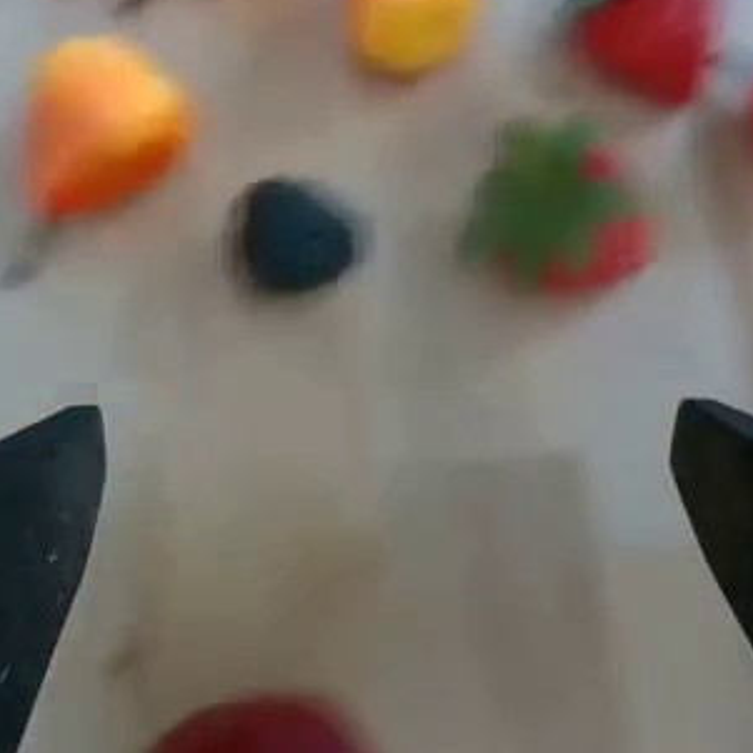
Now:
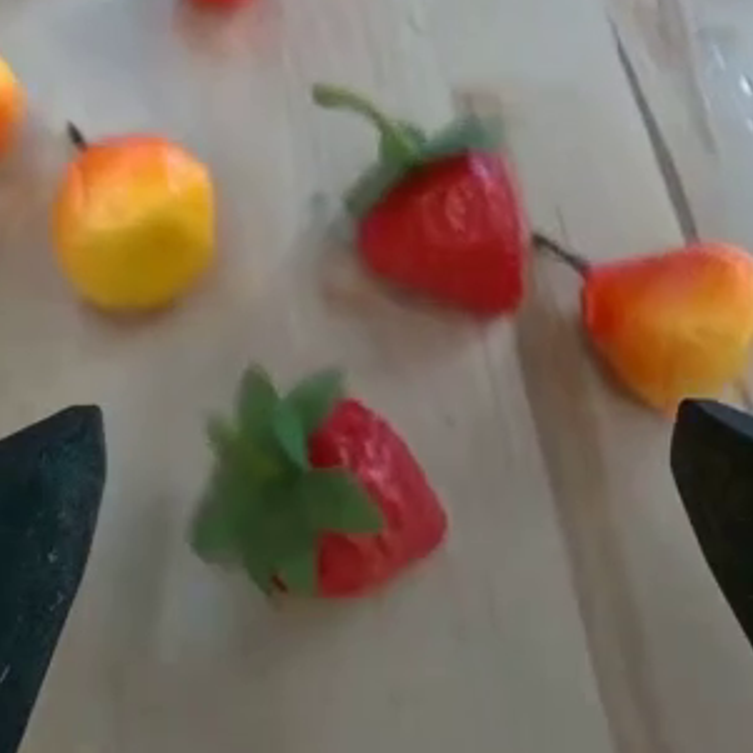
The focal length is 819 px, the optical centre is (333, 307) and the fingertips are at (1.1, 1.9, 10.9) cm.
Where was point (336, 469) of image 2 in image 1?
[591, 191]
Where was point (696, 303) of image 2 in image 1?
out of view
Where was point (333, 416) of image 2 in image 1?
[587, 154]
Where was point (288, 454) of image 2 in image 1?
[570, 171]
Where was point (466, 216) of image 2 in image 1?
[674, 14]
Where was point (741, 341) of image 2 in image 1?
out of view
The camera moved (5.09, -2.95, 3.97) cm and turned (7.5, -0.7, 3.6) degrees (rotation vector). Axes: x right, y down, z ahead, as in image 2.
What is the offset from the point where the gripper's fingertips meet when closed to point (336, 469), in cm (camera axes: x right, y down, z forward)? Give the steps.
In image 1: (591, 191)
Lens distortion: small
With the camera's turn undone = (591, 191) rotated by (-7.5, 0.7, -3.6) degrees = (595, 283)
Disparity in x = 595 − 336 = 259 px
Pixels from centre = 595 − 333 = 262 px
Depth = (focal length × move right − pixels from centre × move ahead) / disparity = (819 × 5.09 − 262 × 3.97) / 259 = (4168.71 − 1040.14) / 259 = 3128.57 / 259 = 12.1 cm
Right of the camera = (x − centre x) × depth / focal length = (336 − 333) × 12.1 / 819 = 0.0 cm
Down from the camera = (y − centre y) × depth / focal length = (469 − 307) × 12.1 / 819 = 2.4 cm
From the fingertips = (right, down, depth) − fingertips = (0.0, 2.4, 12.1) − (1.1, 1.9, 10.9) = (-1.1, 0.5, 1.2) cm
Between the fingers? maybe
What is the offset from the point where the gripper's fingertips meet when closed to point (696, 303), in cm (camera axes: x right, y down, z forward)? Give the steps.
In image 1: out of view, so can't triangulate
Depth ≈ 13.9 cm
Right of the camera = (x − centre x) × depth / focal length = (696 − 333) × 13.9 / 819 = 6.2 cm
Down from the camera = (y − centre y) × depth / focal length = (303 − 307) × 13.9 / 819 = -0.1 cm
From the fingertips = (right, down, depth) − fingertips = (6.2, -0.1, 13.9) − (1.1, 1.9, 10.9) = (5.1, -2.0, 3.0) cm
Between the fingers? no
